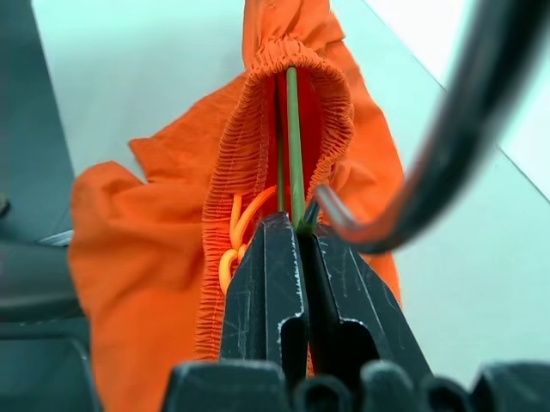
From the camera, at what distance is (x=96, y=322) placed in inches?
7.97

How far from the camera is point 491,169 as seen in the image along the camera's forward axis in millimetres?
323

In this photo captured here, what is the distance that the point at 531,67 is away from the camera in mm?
46

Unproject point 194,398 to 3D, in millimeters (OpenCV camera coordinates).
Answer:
(-10, 25, 44)

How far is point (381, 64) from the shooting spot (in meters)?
0.350

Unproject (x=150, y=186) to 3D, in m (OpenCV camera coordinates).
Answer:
(-0.086, -0.013, 0.244)

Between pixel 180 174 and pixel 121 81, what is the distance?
0.143 metres

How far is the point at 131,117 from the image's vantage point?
30.7 cm

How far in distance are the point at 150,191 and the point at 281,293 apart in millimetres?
200

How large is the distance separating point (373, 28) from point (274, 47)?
31.3 cm

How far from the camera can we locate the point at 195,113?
0.287 m

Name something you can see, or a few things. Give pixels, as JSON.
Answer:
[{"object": "orange shorts", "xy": [154, 224]}, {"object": "wire hanger", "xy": [294, 136]}]

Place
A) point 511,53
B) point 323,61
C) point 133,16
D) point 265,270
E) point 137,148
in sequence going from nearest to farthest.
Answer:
point 511,53 → point 265,270 → point 323,61 → point 137,148 → point 133,16

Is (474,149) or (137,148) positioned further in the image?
(137,148)

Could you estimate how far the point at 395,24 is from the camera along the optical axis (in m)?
0.378

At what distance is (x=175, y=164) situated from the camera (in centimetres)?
26.5

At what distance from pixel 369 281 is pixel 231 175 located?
76 mm

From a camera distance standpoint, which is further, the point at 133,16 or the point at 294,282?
the point at 133,16
